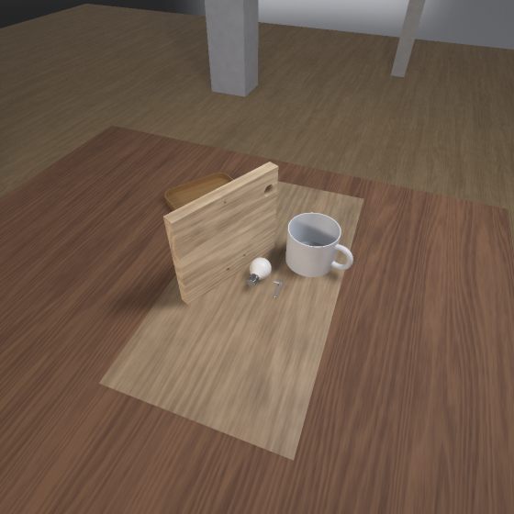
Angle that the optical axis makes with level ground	45 degrees
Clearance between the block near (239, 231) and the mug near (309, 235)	2.8 cm
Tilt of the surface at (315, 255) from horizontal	90 degrees
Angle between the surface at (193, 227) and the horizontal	90 degrees
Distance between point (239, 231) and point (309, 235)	16.9 cm
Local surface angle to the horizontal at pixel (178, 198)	0 degrees
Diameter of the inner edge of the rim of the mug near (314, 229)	9.0 cm
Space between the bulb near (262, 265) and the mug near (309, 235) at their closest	3.8 cm
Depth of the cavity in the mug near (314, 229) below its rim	7.1 cm
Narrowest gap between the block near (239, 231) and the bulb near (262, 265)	1.6 cm
